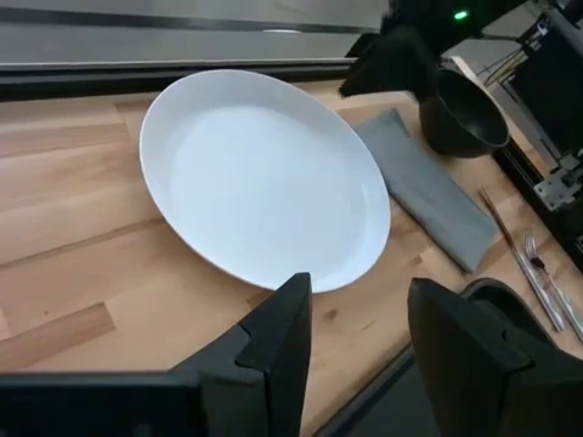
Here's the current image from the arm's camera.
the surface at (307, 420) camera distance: 307 mm
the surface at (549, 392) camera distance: 47 mm
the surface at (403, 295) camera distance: 416 mm
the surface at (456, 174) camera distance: 589 mm
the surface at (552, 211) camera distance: 627 mm
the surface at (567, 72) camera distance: 924 mm
